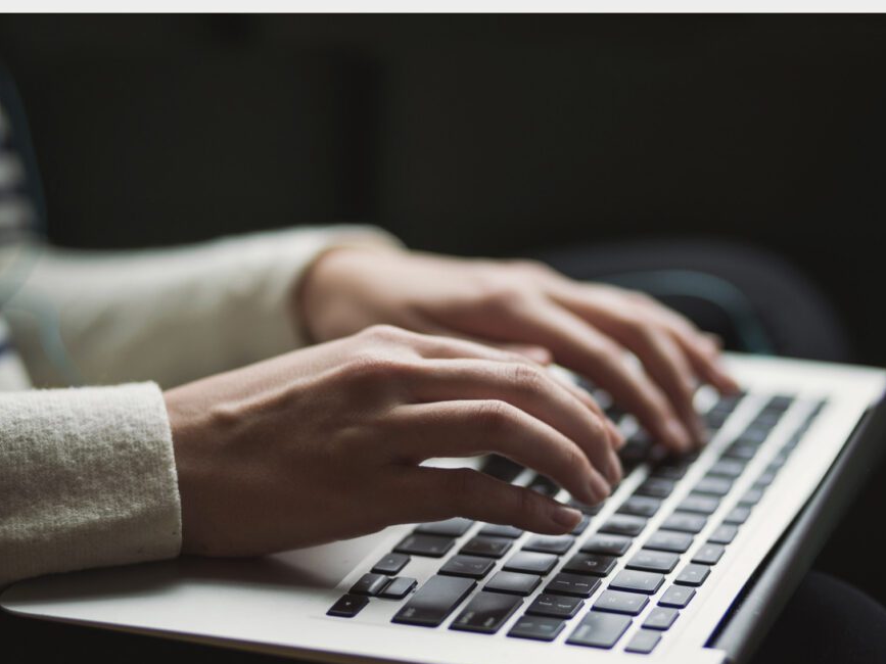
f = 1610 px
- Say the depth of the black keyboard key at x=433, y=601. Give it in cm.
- 56.6 centimeters.
